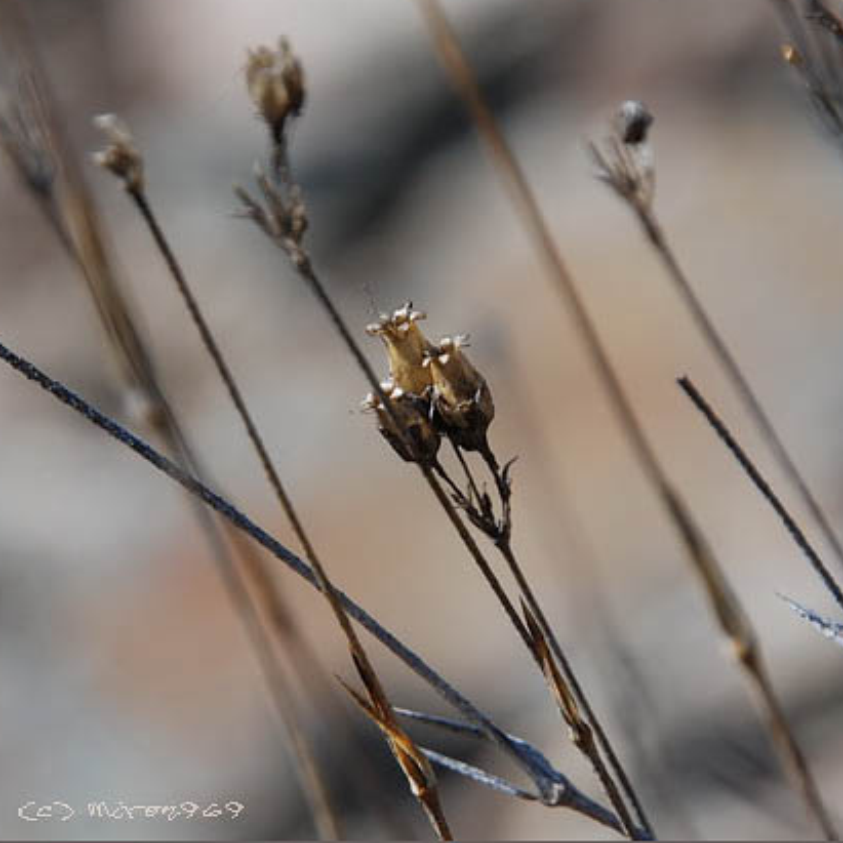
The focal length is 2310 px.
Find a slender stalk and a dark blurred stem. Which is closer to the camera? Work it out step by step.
Slender stalk: at (526, 204), depth ≈ 17.5 cm
Dark blurred stem: at (300, 532), depth ≈ 15.3 cm
Depths: 15.3 < 17.5
Answer: dark blurred stem
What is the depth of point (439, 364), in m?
0.158
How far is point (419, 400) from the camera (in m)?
0.158
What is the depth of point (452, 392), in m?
0.158
